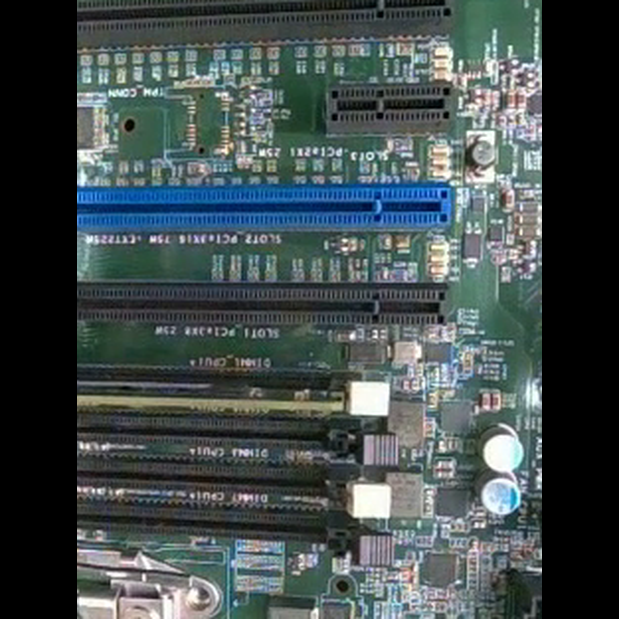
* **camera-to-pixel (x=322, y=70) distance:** 17.4 centimeters
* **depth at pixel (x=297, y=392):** 17.2 centimeters
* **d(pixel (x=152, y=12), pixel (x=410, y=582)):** 13.8 centimeters
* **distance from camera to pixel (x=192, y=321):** 17.5 centimeters
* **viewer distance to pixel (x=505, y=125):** 17.2 centimeters
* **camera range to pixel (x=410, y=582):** 17.4 centimeters
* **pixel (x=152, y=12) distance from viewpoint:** 17.0 centimeters
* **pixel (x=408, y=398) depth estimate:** 17.3 centimeters
